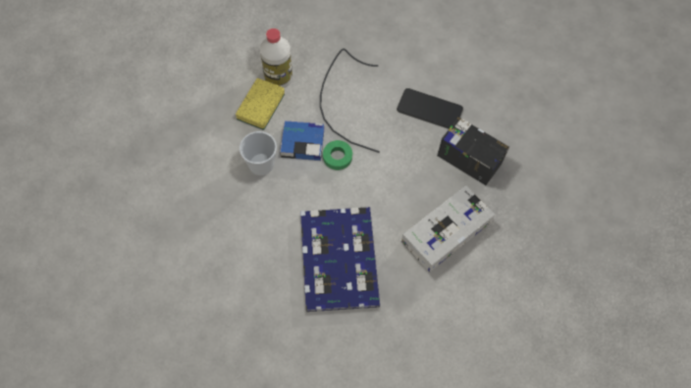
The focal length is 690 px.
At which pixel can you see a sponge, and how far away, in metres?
[260, 104], 1.563 metres

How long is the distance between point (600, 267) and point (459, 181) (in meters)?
0.335

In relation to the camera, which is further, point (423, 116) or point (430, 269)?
point (423, 116)

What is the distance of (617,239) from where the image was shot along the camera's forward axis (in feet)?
4.782

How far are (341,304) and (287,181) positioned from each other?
304mm

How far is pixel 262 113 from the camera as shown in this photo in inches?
61.14

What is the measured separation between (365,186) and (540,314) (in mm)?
444

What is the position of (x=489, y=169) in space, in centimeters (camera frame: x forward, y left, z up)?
(145.0, -29.8, 5.0)

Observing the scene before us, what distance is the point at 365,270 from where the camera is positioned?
1.404 metres

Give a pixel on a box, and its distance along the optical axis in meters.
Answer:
(472, 151), 1.457 meters

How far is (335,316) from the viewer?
137.4 cm

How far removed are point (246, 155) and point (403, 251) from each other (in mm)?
395

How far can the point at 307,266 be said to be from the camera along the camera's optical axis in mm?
1405

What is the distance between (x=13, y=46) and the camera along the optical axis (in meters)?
1.657

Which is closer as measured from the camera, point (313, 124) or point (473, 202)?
point (473, 202)

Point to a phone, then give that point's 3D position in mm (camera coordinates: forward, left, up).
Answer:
[429, 108], at (1584, -190, 194)

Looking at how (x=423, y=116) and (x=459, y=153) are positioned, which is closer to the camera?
(x=459, y=153)

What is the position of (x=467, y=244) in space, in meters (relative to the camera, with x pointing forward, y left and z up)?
(1.448, -0.254, -0.105)

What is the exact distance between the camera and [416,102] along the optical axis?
5.218 ft

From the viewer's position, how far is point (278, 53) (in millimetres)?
1506
